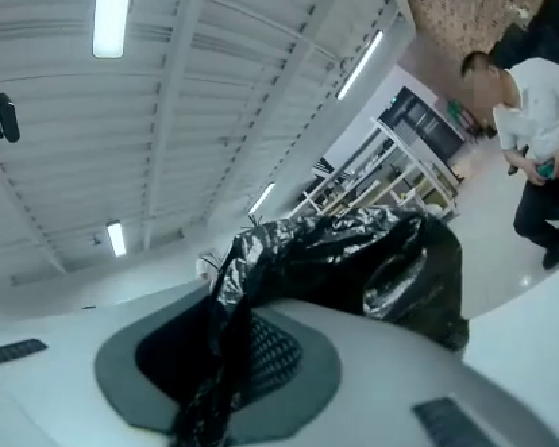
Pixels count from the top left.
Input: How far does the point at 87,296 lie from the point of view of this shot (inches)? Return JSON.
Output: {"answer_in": 101.0}
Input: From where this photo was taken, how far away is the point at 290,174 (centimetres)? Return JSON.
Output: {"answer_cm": 489.3}
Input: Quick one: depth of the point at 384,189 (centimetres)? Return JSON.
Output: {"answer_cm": 328.5}
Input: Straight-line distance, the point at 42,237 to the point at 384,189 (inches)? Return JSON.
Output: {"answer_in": 207.4}
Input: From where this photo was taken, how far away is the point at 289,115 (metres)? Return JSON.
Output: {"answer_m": 3.105}
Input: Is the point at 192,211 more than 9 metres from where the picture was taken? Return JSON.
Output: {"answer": false}
